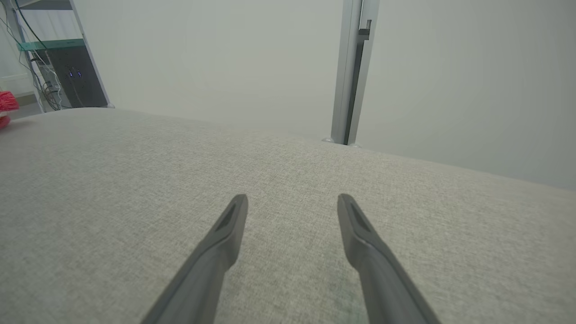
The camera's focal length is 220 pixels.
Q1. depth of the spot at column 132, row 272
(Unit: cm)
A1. Roughly 10.4 cm.

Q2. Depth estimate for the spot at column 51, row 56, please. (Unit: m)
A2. 1.433 m from the camera.

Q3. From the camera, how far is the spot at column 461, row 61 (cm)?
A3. About 40.0 cm.

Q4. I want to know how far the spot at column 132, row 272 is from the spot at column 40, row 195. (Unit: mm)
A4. It comes to 128 mm.

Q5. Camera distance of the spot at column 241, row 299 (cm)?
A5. The camera is 9.3 cm from the spot at column 241, row 299.

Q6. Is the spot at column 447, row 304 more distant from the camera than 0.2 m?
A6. no

